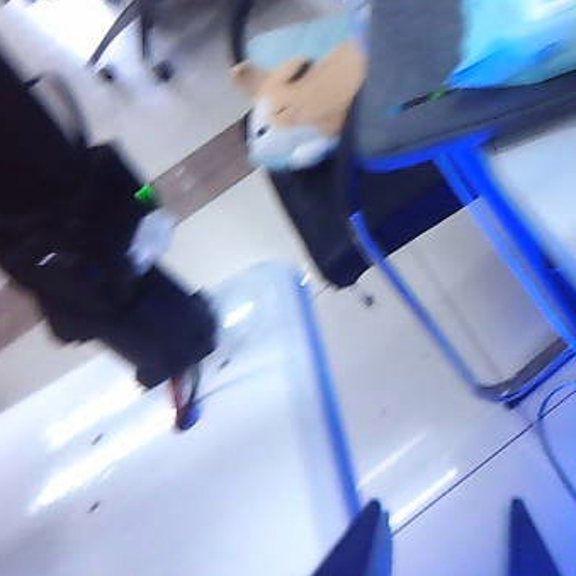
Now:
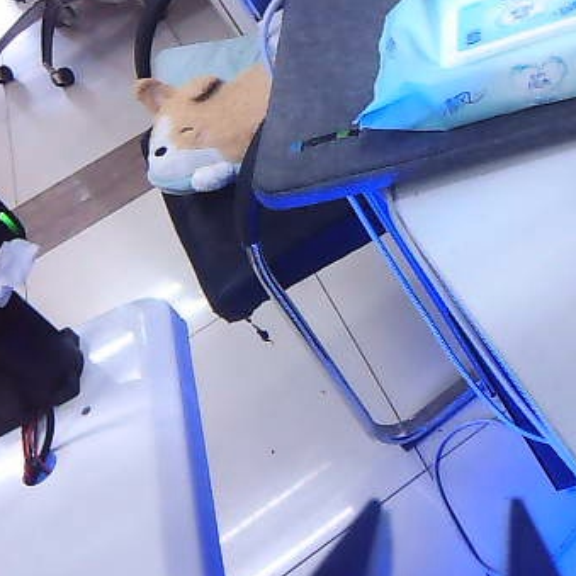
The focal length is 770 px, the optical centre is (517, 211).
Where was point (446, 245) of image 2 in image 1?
[546, 194]
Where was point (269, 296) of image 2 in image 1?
[373, 262]
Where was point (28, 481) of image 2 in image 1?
[178, 428]
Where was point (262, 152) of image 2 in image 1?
[363, 117]
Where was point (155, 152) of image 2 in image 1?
[256, 133]
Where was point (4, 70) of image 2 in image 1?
[106, 69]
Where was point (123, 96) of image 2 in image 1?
[217, 86]
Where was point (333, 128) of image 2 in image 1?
[428, 89]
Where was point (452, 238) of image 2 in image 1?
[552, 187]
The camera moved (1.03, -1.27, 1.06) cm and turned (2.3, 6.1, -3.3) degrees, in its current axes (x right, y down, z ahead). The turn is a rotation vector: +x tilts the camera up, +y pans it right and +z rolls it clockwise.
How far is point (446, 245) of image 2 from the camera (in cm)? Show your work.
Same point in image 1: (546, 194)
Lens distortion: small
Corrected for the turn = (546, 194) rotated by (-2.3, -6.1, 3.3) degrees = (464, 224)
Disparity in y = 224 - 245 = -21 px
Pixels from centre = 224 - 211 = 13 px
Depth = (focal length · move down - pixels from centre · move ahead) / disparity = (770 · (-1.27) - 13 · 1.06) / (-21) = (-977.9 - 13.78) / (-21) = -991.68 / (-21) = 47.2 cm
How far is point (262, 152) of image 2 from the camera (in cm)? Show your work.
Same point in image 1: (363, 117)
Lens distortion: small
Corrected for the turn = (363, 117) rotated by (-2.3, -6.1, 3.3) degrees = (281, 135)
Disparity in x = 281 - 262 = 19 px
Pixels from centre = 281 - 517 = -236 px
Depth = (focal length · move right - pixels from centre · move ahead) / disparity = (770 · 1.03 - (-236) · 1.06) / 19 = (793.1 - (-250.16)) / 19 = 1043.26 / 19 = 54.9 cm
